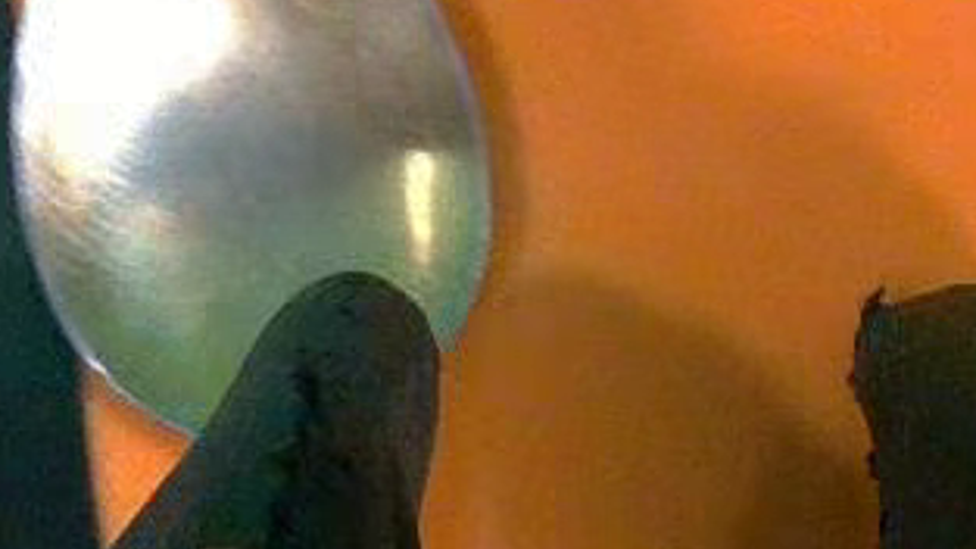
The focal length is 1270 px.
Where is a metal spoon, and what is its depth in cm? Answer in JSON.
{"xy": [247, 110], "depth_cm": 11.5}
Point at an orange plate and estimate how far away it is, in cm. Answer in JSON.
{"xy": [765, 110], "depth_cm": 11.5}
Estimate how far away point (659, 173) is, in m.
0.114
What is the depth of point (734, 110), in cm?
11.5
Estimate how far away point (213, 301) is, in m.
0.114
